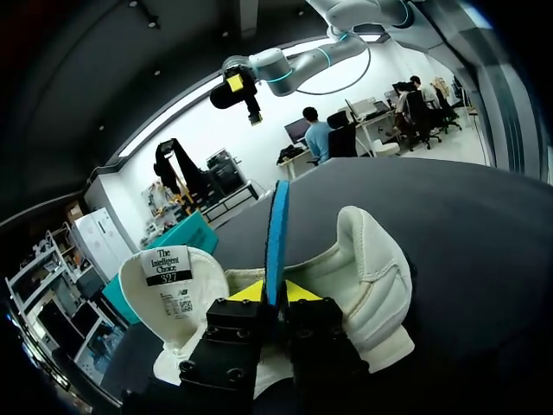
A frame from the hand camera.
- please estimate depth for the spot at pixel column 181, row 243
(Unit: inches) No need to be exact. Digits only.
= 17
- Give me the range from the camera to the white shoe seen at column 373, row 275. (Unit: inches) No need to be exact. Digits only.
= 3
- Order the spot at pixel column 174, row 100 and the spot at pixel column 422, row 198 by distance to the camera: which is closest?
= spot at pixel column 422, row 198
- How much distance separates the camera from the spot at pixel column 223, row 130? (Unit: inches) No need to be exact. Digits only.
= 111
- what depth is the spot at pixel column 289, row 147 at
(Unit: inches) No need to be exact. Digits only.
= 106
- Please identify which of the spot at pixel column 206, row 300 and the spot at pixel column 232, row 226 is nearest the camera.
= spot at pixel column 206, row 300
